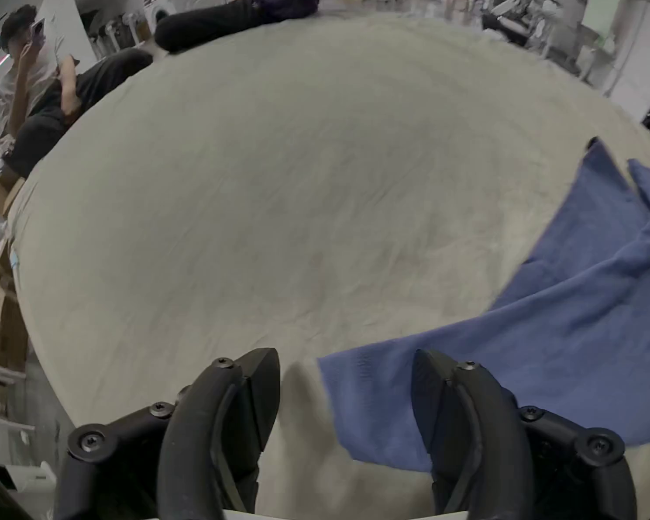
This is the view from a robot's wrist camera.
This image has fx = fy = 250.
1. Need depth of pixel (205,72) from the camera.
29.9 cm
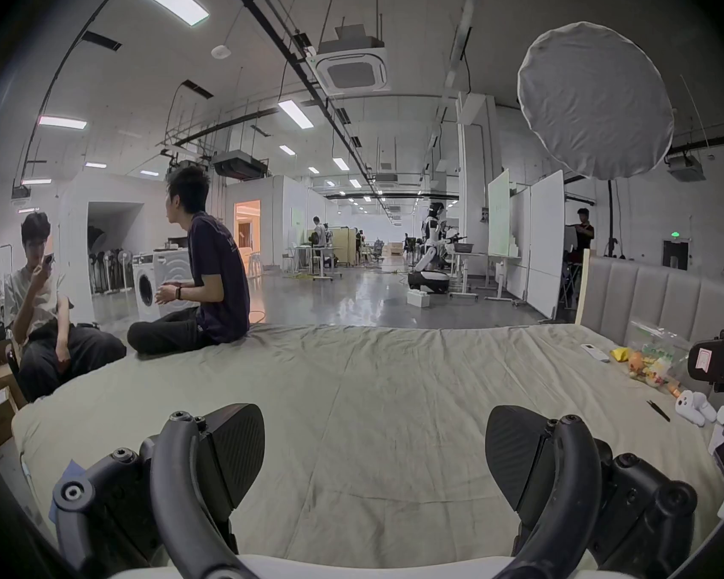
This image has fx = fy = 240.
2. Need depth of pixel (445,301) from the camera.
343.6 cm
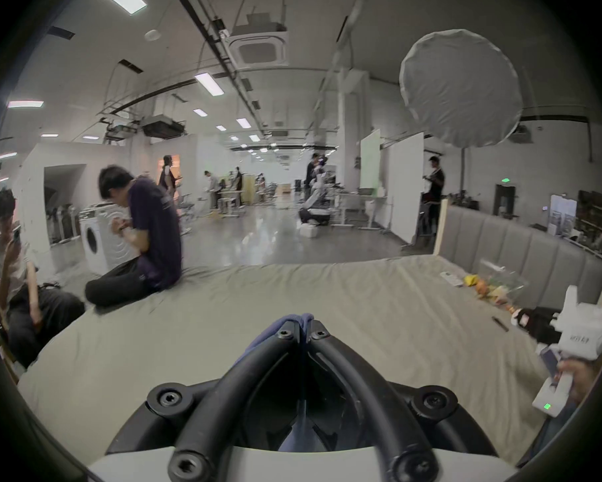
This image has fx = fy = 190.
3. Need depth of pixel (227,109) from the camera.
552.7 cm
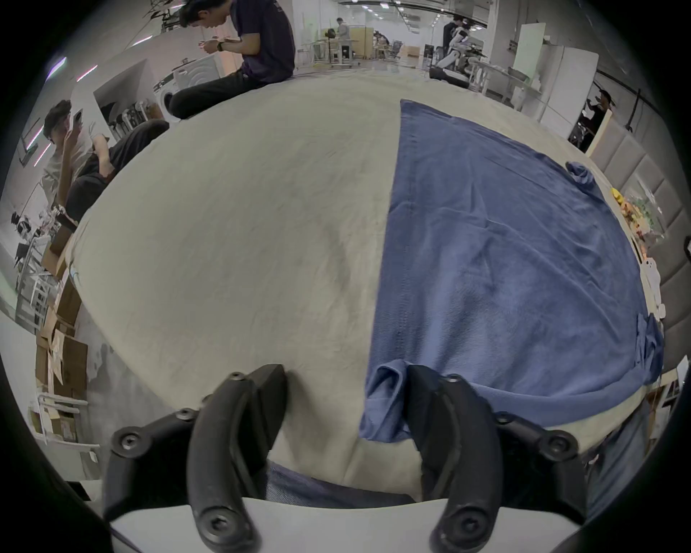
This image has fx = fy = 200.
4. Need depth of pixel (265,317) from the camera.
12.7 cm
